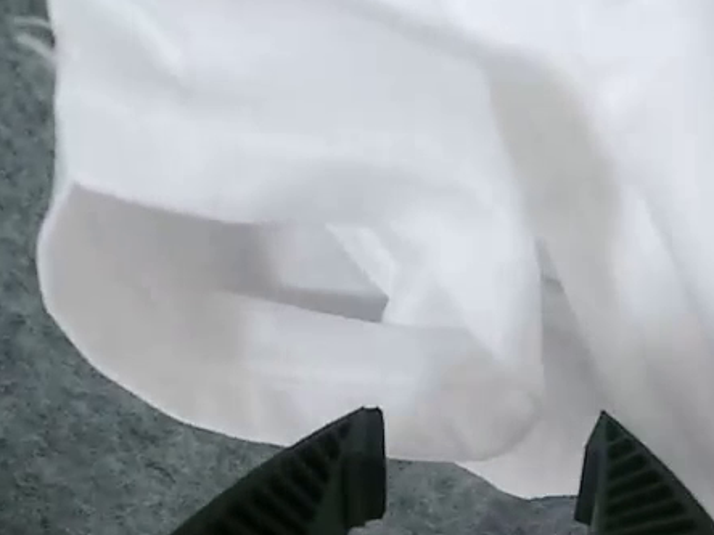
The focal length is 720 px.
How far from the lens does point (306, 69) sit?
0.132m

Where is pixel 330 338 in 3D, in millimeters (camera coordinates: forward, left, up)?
(156, 6, -15)

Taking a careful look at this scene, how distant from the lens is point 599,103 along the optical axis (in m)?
0.127

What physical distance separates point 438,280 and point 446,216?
0.045 ft

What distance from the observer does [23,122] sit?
152 millimetres

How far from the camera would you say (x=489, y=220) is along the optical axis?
13.7 cm

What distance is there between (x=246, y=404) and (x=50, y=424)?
0.193ft

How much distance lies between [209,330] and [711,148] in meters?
0.106

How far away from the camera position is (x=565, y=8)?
0.121 m

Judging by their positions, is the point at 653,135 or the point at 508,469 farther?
the point at 508,469

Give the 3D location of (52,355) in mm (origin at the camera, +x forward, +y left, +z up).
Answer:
(180, 72, -21)

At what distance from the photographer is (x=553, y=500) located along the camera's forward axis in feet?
0.552

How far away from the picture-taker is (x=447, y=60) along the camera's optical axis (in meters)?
0.128

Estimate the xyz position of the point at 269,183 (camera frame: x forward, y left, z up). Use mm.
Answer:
(139, 16, 16)

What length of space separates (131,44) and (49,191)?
40 millimetres

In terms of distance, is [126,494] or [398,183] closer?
[398,183]

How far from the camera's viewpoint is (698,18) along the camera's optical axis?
0.379 feet

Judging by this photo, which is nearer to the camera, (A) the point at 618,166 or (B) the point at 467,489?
(A) the point at 618,166

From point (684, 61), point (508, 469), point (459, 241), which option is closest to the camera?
point (684, 61)

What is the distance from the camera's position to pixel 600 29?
0.121 meters

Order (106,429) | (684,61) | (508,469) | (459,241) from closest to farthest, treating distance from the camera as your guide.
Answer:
(684,61) → (459,241) → (508,469) → (106,429)

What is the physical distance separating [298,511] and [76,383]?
10.0 centimetres

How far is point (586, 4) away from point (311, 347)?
8.6 centimetres
